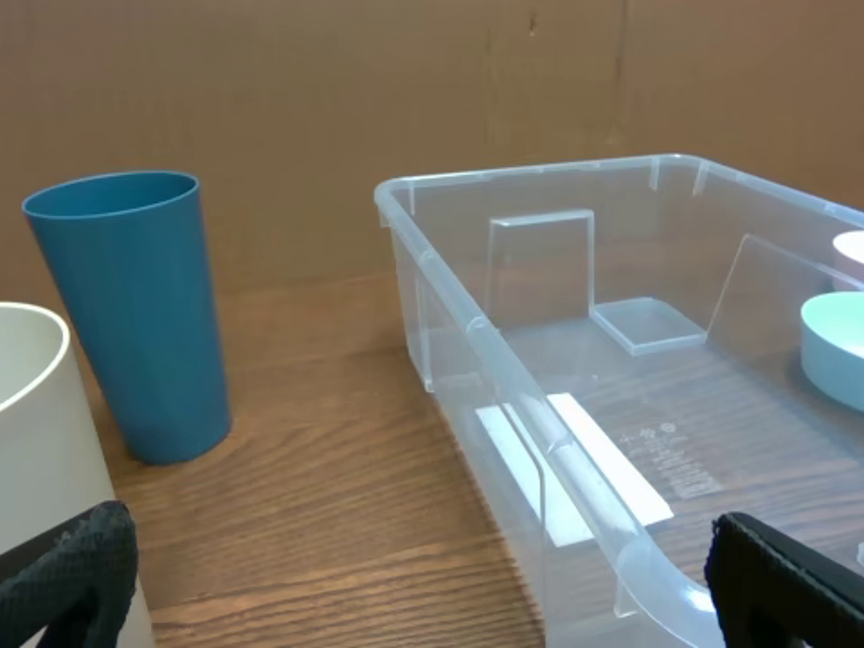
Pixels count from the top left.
[request] Please say whether the blue cup at (119, 227) lies to the right of the robot's hand.
[reply] nope
[request] how far do the fingers have to go forward to get to the blue cup at (119, 227)
Give it in cm. Digits only.
[reply] 21.2
